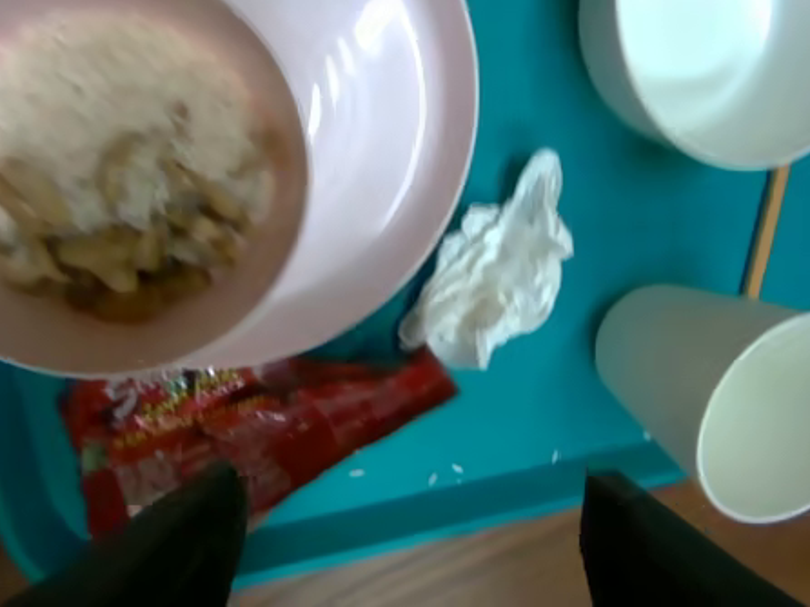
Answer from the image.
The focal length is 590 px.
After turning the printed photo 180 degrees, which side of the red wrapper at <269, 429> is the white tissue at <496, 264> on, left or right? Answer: left
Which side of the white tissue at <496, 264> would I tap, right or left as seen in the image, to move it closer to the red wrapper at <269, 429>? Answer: right
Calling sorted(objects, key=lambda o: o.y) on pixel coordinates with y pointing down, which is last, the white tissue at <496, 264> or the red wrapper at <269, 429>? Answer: the red wrapper
